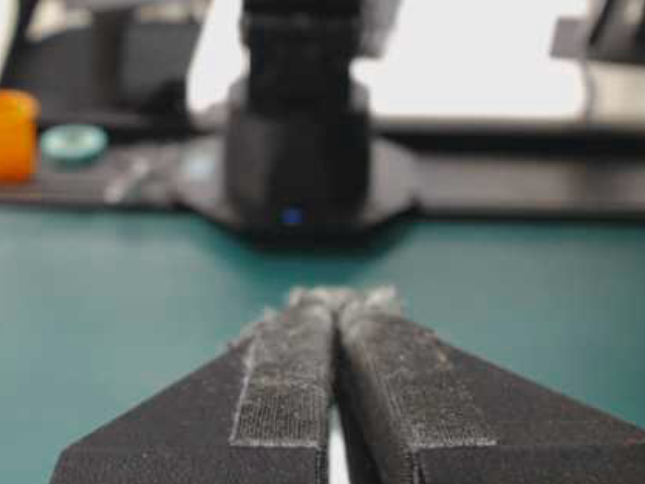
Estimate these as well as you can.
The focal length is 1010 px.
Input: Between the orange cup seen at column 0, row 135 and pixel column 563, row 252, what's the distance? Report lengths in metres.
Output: Approx. 0.453 m
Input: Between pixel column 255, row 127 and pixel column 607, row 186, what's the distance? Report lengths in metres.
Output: Approx. 0.325 m
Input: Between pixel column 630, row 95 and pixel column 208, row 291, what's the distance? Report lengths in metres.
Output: Approx. 0.507 m
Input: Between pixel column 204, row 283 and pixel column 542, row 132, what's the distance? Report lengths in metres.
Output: Approx. 0.365 m
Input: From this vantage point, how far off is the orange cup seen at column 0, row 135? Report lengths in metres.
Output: Approx. 0.794 m
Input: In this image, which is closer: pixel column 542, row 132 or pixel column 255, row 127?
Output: Pixel column 255, row 127
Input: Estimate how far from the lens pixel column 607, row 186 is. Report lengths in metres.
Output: Approx. 0.869 m
